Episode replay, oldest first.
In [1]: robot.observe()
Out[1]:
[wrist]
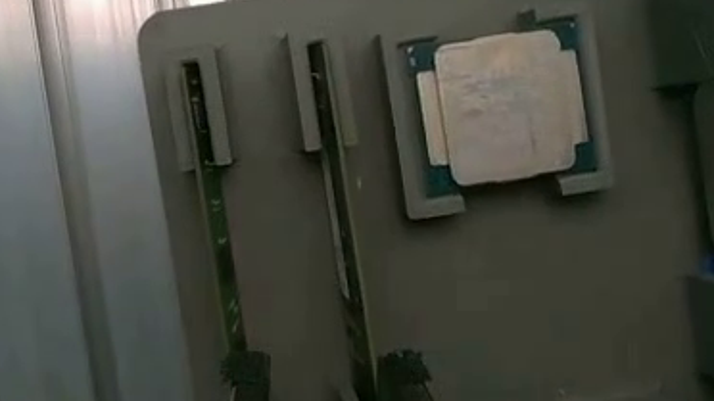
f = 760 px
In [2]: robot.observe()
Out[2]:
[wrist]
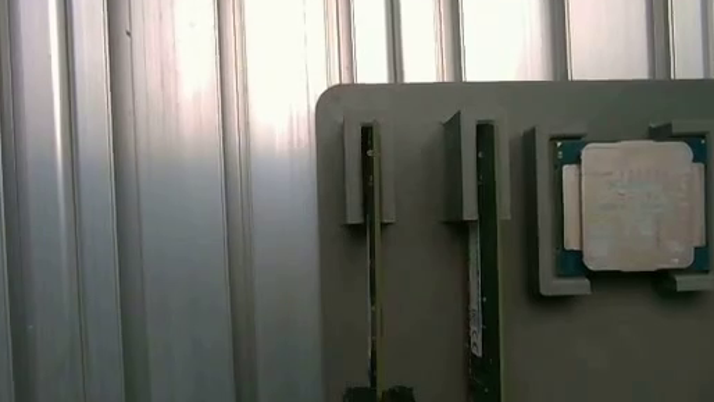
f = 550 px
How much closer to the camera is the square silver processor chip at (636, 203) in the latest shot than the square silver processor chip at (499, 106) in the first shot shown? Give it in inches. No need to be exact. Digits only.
2
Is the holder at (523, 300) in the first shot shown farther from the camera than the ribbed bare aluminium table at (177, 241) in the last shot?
yep
